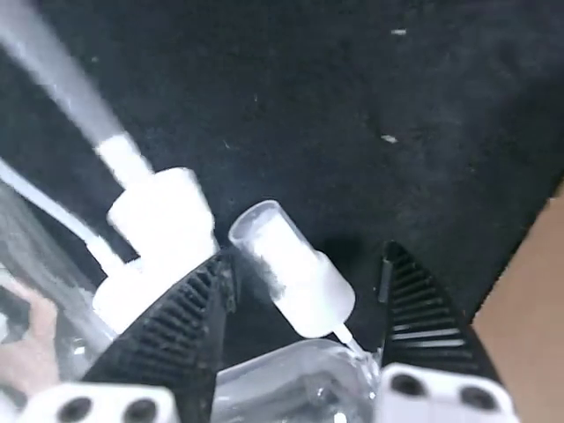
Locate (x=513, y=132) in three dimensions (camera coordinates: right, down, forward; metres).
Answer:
(0.072, -0.023, 0.122)

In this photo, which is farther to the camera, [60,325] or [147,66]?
[60,325]

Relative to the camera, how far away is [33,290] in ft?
0.455

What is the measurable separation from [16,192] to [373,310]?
0.415 feet

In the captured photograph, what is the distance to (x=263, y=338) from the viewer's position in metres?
0.153

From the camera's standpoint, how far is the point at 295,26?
10.7 cm

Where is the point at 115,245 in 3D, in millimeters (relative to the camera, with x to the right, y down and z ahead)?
(-53, 12, 132)

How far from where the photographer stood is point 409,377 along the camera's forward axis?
78mm

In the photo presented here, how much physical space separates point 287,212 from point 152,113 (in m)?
0.051

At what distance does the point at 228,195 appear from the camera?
0.127 meters

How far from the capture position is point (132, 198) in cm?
12.5

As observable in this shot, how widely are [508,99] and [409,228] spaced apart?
49 millimetres

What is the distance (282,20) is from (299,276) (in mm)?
72

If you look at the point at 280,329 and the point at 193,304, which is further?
the point at 280,329

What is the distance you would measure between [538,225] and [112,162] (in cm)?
14.0

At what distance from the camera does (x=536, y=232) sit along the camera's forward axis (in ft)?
0.447

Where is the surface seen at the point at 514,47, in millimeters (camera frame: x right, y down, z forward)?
(66, -45, 111)

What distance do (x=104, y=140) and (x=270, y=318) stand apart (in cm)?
8.4

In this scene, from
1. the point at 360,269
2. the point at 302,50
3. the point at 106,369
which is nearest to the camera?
the point at 106,369

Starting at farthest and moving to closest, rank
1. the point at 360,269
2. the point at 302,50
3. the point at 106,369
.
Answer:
the point at 360,269, the point at 302,50, the point at 106,369

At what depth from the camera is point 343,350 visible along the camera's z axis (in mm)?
156

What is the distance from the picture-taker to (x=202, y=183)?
125mm
